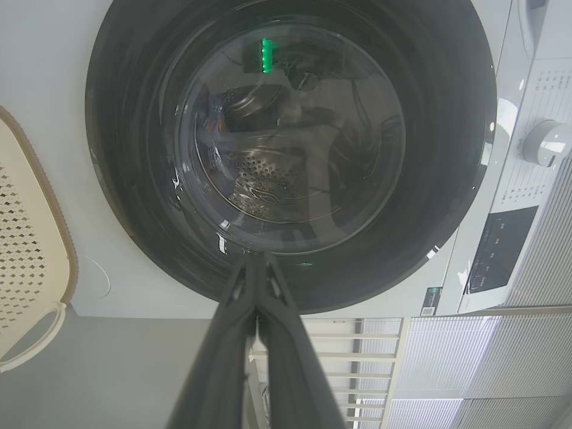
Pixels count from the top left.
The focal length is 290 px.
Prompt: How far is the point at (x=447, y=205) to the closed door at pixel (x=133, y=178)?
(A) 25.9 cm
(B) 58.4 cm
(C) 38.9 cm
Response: (C) 38.9 cm

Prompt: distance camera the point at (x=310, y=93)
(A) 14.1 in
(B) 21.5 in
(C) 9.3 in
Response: (A) 14.1 in

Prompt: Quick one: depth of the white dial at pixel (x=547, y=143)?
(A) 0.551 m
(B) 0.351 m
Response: (B) 0.351 m

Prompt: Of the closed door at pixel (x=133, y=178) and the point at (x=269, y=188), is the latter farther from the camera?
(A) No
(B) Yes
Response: (B) Yes

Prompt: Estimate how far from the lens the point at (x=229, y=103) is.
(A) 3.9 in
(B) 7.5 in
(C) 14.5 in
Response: (C) 14.5 in

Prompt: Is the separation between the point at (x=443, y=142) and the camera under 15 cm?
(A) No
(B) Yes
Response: (A) No

